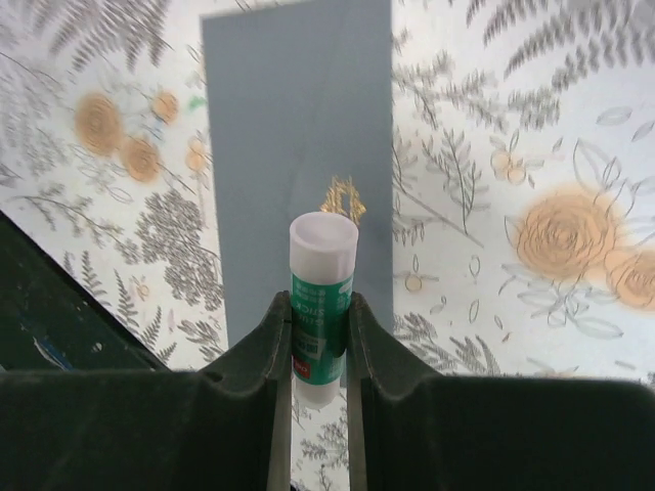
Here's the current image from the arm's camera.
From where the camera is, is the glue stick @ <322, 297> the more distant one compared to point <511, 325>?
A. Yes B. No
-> B.
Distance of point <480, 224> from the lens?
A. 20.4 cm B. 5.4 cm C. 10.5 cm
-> A.
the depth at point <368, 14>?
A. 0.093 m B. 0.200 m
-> B.
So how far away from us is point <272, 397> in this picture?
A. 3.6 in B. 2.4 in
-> A.
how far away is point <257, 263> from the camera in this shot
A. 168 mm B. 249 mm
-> B.
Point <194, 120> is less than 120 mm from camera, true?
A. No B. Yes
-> A.
